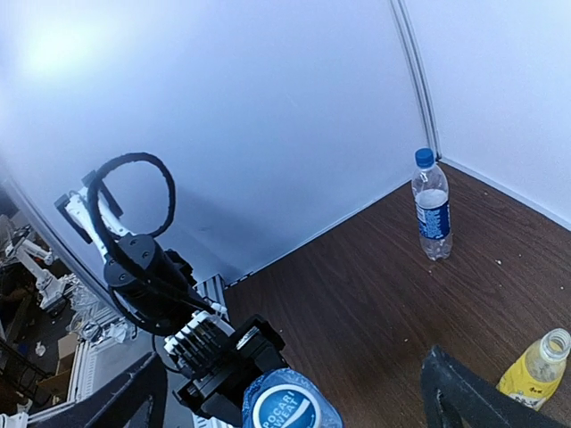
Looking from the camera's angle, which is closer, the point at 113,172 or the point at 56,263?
the point at 113,172

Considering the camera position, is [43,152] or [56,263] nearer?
[43,152]

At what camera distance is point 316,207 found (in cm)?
79.3

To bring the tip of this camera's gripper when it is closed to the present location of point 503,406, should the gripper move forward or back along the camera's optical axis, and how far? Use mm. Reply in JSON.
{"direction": "back", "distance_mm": 41}

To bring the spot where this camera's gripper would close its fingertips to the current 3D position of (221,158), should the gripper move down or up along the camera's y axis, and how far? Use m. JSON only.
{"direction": "up", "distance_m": 0.174}

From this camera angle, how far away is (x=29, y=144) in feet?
1.569

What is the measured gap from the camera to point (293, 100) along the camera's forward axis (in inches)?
25.70

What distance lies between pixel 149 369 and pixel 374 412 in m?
0.426

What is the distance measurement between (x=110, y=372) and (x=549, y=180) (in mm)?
1142

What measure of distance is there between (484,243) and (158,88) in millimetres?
733

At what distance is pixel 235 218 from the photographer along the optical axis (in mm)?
729

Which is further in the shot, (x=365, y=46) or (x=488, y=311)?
(x=365, y=46)

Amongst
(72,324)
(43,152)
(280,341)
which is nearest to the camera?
(280,341)

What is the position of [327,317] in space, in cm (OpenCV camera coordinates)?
(7.3, 20.3, 55.5)

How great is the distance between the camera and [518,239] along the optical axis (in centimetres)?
48.8

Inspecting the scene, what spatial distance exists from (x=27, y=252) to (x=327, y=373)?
4.215ft

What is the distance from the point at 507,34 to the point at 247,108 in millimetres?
562

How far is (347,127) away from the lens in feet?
2.379

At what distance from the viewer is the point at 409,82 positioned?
72.7cm

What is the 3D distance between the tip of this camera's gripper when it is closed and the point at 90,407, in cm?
6.5

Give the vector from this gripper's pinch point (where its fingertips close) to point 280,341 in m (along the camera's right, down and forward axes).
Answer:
(-0.010, 0.067, 0.173)

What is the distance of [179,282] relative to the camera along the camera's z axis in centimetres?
24.4

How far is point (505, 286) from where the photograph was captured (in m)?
0.433

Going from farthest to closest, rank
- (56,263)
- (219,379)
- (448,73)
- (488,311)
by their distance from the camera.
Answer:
(56,263) → (448,73) → (488,311) → (219,379)

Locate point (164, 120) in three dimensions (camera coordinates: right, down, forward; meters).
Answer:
(-0.261, -0.190, 0.576)

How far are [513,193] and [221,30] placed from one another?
0.747 meters

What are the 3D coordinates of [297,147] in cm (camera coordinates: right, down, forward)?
(1.9, -15.2, 70.6)
